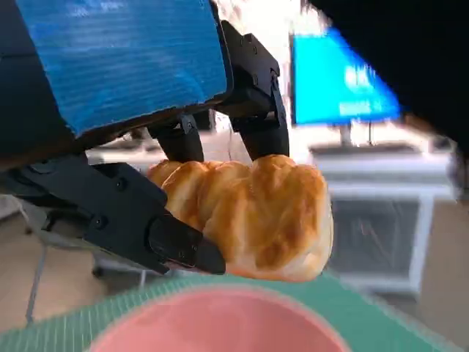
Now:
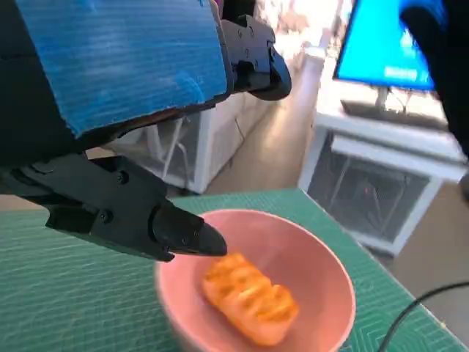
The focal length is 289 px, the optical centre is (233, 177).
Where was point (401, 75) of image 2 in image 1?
[356, 109]
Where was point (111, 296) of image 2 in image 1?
out of view
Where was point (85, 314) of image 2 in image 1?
out of view
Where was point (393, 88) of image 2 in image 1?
[353, 124]
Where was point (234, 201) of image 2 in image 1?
[207, 279]
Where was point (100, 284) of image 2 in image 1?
out of view
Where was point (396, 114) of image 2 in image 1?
[364, 147]
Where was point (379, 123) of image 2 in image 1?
[350, 158]
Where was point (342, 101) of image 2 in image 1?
[310, 147]
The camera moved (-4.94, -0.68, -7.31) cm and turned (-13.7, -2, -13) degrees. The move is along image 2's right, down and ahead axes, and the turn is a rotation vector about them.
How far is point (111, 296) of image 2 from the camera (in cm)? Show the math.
In image 1: out of view, so can't triangulate
Depth by eye ≈ 33.5 cm
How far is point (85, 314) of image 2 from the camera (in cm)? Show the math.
In image 1: out of view, so can't triangulate
Depth by eye ≈ 31.0 cm
